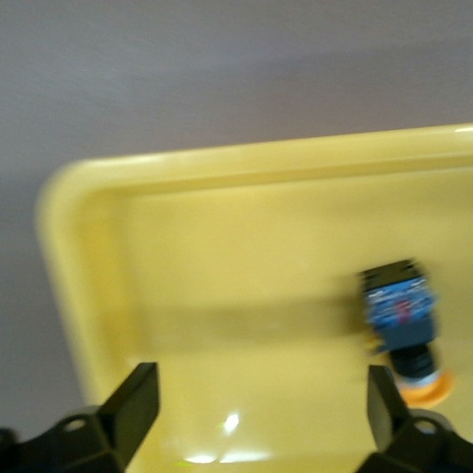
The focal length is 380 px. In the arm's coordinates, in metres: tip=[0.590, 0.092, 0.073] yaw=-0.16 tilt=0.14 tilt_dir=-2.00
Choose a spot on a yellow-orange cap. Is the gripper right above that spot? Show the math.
Yellow-orange cap: at (428, 392)
Spot straight below the gripper: (277, 305)
Offset right in the image ≈ 0.085 m
Offset up in the image ≈ -0.040 m
Image right, in the arm's axes = (cos(yaw), sin(yaw)) = (cos(-0.16), sin(-0.16)) = (0.987, -0.159)
Image up, in the arm's axes = (-sin(yaw), cos(yaw)) = (0.159, 0.987)
Move = offset right × image right + offset up × image up = 0.085 × (0.987, -0.159) + (-0.040) × (0.159, 0.987) = (0.078, -0.053) m
New position = tip + move = (0.590, 0.092) + (0.078, -0.053) = (0.668, 0.039) m
Length of the move = √(0.078² + (-0.053)²) = 0.094 m
Lined up (within 0.02 m)? 0.094 ≥ 0.02, so no
